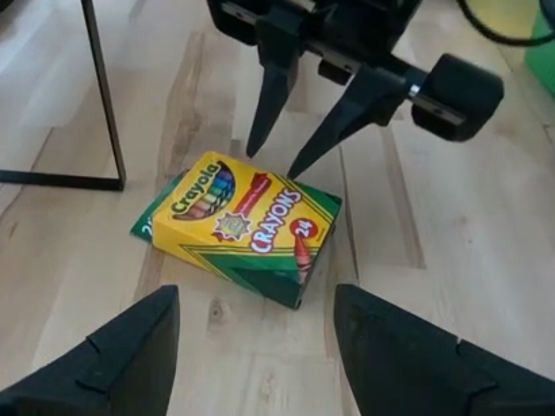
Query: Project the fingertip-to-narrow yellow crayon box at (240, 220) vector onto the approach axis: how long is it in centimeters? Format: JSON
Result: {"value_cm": 14.9}
